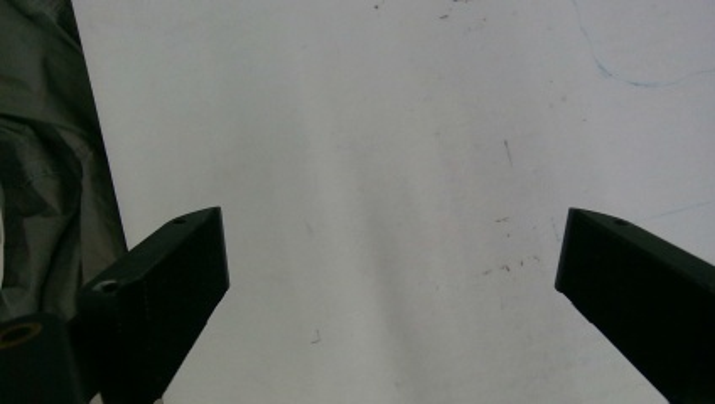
[request] Guess how far the surface at (x=548, y=290) is from the lens.
[reply] 20.9 centimeters
[request] Give the depth of the surface at (x=316, y=228) relative to the camera.
[reply] 22.0 centimeters
[request] Camera distance of the surface at (x=393, y=113)?
[reply] 21.9 centimeters
[request] Estimate the camera's range to the surface at (x=405, y=266).
[reply] 21.5 centimeters
[request] distance from camera to the surface at (x=196, y=142)?
[reply] 22.7 centimeters
[request] Say the depth of the surface at (x=577, y=354).
[reply] 20.6 centimeters
[request] What's the distance to the surface at (x=292, y=140) from the camera position?
[reply] 22.3 centimeters
